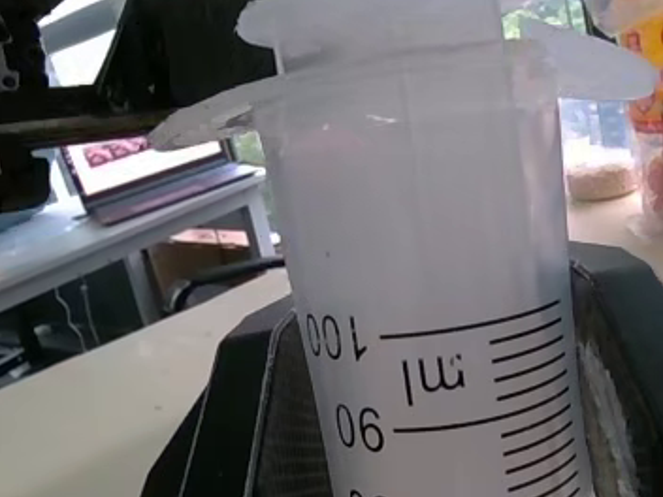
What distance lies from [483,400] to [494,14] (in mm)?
39

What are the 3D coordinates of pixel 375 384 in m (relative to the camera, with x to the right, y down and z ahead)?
(0.005, 0.014, 0.077)

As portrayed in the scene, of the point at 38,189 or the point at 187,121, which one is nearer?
the point at 187,121

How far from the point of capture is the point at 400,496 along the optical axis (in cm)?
7.9

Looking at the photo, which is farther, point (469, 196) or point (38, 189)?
point (38, 189)

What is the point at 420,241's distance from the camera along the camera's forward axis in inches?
2.90

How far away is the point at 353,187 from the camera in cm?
7.5

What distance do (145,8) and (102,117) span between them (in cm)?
2.5

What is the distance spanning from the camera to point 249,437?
0.221 feet

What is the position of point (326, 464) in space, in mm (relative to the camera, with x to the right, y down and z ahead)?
(0, 25, 85)

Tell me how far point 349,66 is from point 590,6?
0.420 meters

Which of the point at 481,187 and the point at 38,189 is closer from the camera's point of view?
the point at 481,187

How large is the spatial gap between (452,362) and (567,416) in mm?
16

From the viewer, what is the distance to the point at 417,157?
7.3cm

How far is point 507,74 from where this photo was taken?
0.239 feet

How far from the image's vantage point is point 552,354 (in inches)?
3.06

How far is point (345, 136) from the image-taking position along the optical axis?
7.4 cm

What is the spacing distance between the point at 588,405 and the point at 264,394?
0.036 metres

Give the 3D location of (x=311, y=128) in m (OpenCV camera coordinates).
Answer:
(-0.002, -0.012, 0.075)

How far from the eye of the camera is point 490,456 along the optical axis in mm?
76
